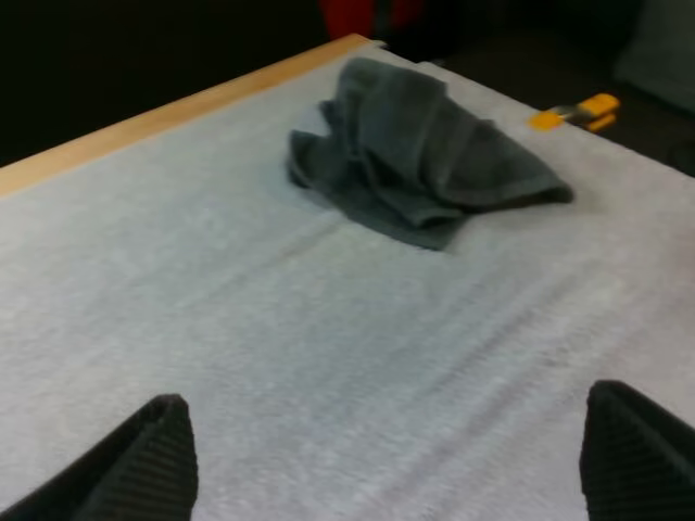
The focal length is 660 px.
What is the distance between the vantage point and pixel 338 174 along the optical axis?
60.8cm

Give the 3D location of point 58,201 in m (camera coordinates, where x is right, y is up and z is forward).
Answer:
(-0.282, 0.066, 0.619)

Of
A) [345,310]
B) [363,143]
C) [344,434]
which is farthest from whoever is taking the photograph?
[363,143]

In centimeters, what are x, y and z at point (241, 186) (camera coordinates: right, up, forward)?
(-11.6, 8.3, 63.7)

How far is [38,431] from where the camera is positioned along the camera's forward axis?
0.44 metres

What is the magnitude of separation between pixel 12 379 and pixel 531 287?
392mm

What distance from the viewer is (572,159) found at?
2.169 feet

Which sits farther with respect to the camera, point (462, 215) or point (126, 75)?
point (126, 75)

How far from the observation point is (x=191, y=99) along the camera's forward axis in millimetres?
755

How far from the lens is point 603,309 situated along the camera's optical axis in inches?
20.15

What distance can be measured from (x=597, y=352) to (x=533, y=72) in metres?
0.52

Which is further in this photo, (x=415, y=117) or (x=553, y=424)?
(x=415, y=117)

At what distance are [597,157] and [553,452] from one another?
1.149 ft

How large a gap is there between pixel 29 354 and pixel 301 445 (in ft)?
0.71

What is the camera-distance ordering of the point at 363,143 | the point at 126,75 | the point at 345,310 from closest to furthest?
1. the point at 345,310
2. the point at 363,143
3. the point at 126,75

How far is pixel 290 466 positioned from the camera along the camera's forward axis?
16.43 inches

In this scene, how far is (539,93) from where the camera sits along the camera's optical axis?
0.84 m

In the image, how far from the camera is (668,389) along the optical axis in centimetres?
45.9

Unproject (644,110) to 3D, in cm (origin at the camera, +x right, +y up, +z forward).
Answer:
(34.3, 19.8, 81.0)

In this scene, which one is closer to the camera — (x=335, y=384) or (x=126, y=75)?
(x=335, y=384)

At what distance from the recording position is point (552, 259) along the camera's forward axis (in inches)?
21.78

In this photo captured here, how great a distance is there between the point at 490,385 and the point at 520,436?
43mm

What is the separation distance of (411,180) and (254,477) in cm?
29.1
